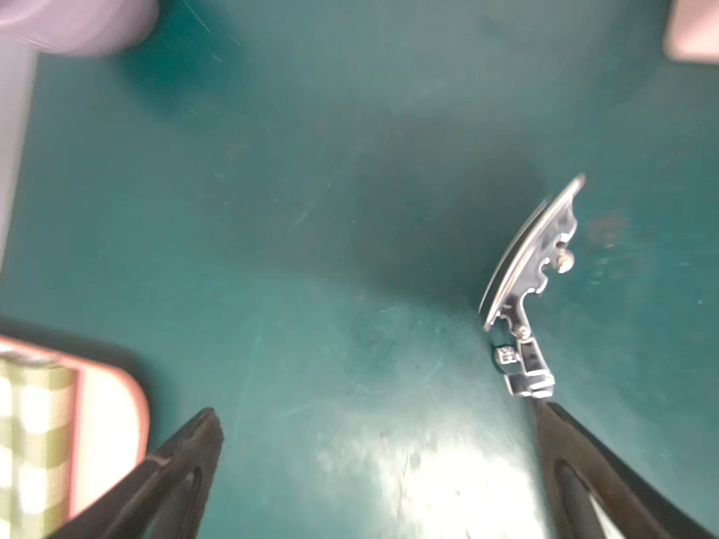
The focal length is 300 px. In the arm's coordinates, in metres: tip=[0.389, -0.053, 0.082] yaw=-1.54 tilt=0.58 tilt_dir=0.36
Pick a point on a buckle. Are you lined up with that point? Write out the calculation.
Buckle: at (530, 261)
Where the gripper would land: (396, 370)
Offset right in the picture ≈ 0.071 m
Offset up in the picture ≈ 0.055 m
Picture right, in the arm's axes = (cos(yaw), sin(yaw)) = (cos(-1.54), sin(-1.54)) = (0.031, -1.000)
Picture up, in the arm's axes = (-sin(yaw), cos(yaw)) = (1.000, 0.031)
Move = offset right * picture right + offset up * picture up = 0.071 * (0.031, -1.000) + 0.055 * (1.000, 0.031) = (0.057, -0.069) m
Goal = tip + move = (0.389, -0.053) + (0.057, -0.069) = (0.446, -0.122) m
Distance to move = sqrt(0.057^2 + (-0.069)^2) = 0.089 m
Lined up (within 0.02 m)? 0.089 >= 0.02, so no
